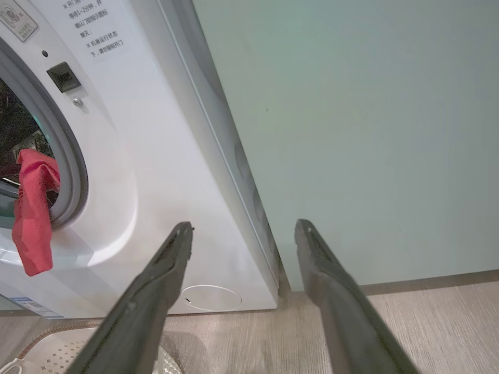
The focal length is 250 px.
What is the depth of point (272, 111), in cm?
22.0
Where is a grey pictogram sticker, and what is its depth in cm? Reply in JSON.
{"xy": [11, 16], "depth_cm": 19.4}
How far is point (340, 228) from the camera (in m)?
0.316
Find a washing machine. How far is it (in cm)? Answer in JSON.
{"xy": [132, 207], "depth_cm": 32.6}
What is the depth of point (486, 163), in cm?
24.1
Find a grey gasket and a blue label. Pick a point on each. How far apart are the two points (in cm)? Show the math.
Grey gasket: at (75, 156), depth ≈ 28.8 cm
Blue label: at (34, 306), depth ≈ 57.8 cm
Difference in the image plane ≈ 42.8 cm
Depth difference = 57.8 − 28.8 = 29.0 cm
Total distance = √(difference in the image plane² + depth difference²) = √(42.8² + 29.0²) = 51.7 cm
